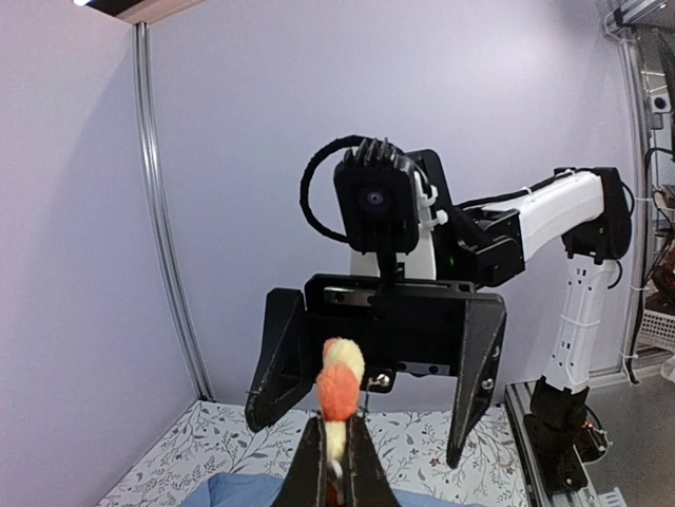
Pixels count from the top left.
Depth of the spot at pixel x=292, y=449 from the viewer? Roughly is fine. 0.60m
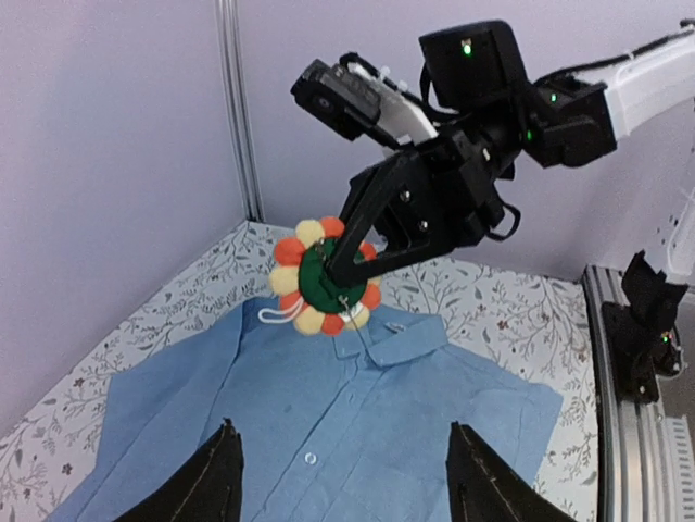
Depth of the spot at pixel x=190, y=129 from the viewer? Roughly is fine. 0.64m
